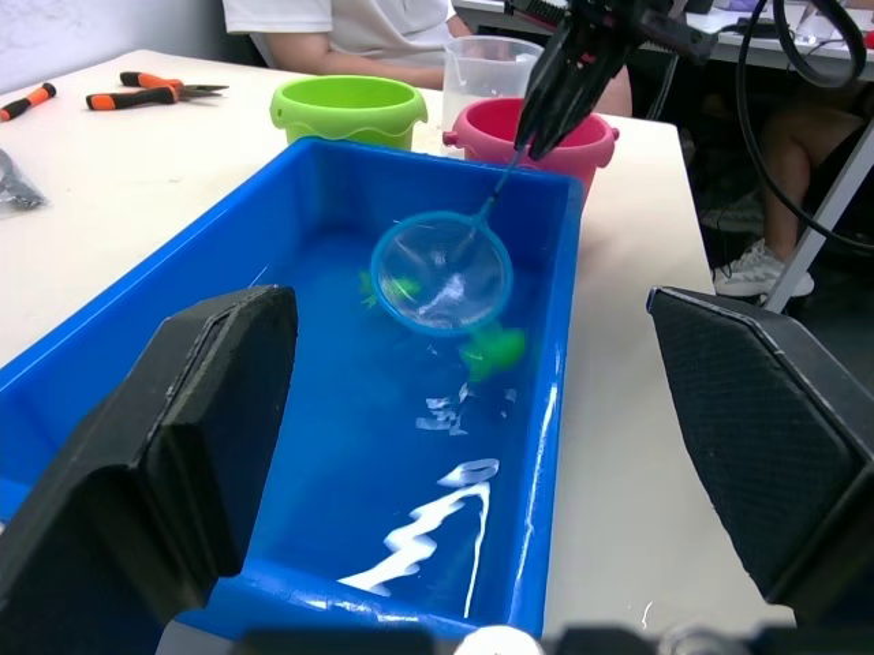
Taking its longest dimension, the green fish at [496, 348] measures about 3.5 centimeters.
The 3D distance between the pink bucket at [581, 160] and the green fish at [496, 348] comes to 11.4 centimeters.
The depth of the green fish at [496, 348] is 27.9 centimeters.
